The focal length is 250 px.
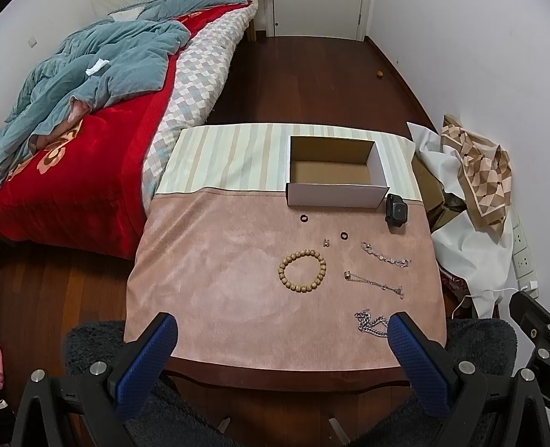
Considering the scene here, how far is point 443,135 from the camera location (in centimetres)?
85.3

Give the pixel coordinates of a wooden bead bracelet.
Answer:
(302,270)

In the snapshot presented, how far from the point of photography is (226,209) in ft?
1.565

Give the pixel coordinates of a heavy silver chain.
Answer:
[370, 323]

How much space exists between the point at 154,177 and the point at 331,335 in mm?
476

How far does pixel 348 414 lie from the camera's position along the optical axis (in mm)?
628

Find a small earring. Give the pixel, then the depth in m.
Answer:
[325,242], 0.434 m

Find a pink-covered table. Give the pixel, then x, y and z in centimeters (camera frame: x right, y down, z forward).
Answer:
(214,272), at (-10.4, 8.3, 41.7)

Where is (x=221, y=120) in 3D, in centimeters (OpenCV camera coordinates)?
(-29.0, -56.3, 127.8)

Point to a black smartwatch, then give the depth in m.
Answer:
(396, 212), 0.413 m

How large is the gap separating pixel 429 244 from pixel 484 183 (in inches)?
21.53

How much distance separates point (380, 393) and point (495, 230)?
0.702 m

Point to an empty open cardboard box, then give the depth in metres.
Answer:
(335, 176), 0.505 metres

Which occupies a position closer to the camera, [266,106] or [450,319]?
[450,319]

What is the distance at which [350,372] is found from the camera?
329 mm

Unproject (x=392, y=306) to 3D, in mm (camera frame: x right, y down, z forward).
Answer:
(199, 138, 378)

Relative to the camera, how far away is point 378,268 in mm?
411

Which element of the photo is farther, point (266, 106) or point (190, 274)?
point (266, 106)

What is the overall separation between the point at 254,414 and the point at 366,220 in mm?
687

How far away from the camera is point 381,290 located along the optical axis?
39.2 centimetres

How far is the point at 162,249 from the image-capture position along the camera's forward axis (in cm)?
43.7

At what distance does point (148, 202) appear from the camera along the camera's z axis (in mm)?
511

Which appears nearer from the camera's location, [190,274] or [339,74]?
[190,274]
